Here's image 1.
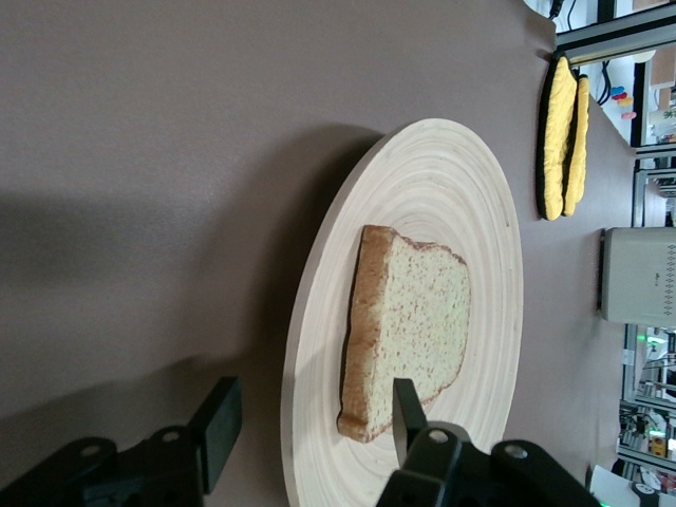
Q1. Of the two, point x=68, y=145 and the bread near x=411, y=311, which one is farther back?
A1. The bread near x=411, y=311

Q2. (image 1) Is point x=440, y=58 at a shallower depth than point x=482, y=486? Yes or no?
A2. No

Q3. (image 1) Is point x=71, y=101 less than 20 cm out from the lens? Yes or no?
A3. Yes

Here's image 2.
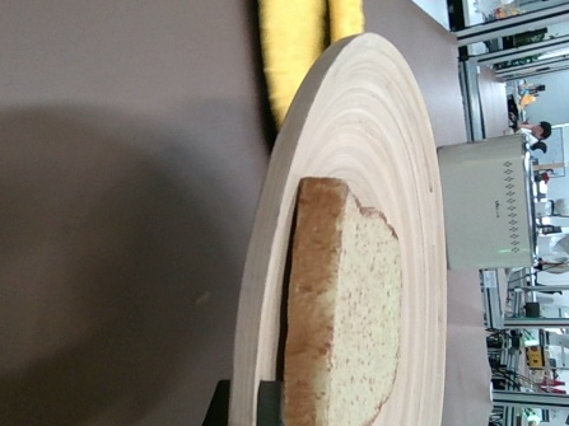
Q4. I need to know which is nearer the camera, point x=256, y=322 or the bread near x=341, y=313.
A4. Point x=256, y=322

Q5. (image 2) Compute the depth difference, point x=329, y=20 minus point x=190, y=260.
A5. 20.5 cm

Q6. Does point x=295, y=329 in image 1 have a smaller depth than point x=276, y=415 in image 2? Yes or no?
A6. No

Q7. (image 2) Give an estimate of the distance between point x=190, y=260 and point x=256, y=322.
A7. 16.8 cm

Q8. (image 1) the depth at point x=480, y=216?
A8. 34.4 cm

